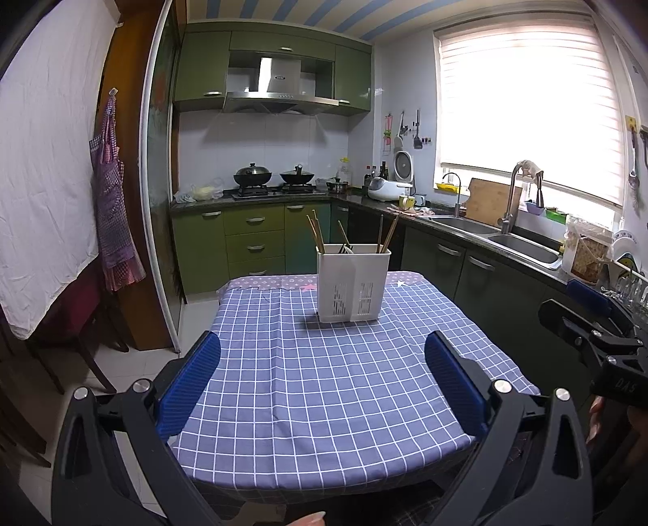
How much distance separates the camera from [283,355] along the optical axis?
424 mm

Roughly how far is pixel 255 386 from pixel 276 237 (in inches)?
65.54

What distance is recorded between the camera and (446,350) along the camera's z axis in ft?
0.293

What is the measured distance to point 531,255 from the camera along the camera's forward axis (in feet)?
2.915

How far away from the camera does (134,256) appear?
1.042 m

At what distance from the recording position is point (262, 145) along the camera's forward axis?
2.109 metres

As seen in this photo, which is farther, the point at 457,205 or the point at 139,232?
the point at 457,205

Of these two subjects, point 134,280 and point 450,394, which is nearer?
point 450,394

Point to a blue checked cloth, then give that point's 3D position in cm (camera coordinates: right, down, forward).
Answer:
(336, 380), at (2.4, 18.7, 37.3)

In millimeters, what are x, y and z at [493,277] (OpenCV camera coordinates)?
(681, 48, 816)

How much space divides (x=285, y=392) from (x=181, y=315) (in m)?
1.643

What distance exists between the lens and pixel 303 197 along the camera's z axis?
1.911 m

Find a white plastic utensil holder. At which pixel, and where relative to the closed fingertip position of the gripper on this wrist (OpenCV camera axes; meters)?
[351,285], offset (0.060, 0.006, 0.362)

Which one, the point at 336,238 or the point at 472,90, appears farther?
the point at 336,238

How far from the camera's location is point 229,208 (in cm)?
170.6

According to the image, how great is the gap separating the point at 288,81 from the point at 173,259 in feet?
5.760

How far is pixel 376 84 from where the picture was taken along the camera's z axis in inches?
73.40

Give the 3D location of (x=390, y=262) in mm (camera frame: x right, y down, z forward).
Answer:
(411, -15, 1450)

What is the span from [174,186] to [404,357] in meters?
2.115
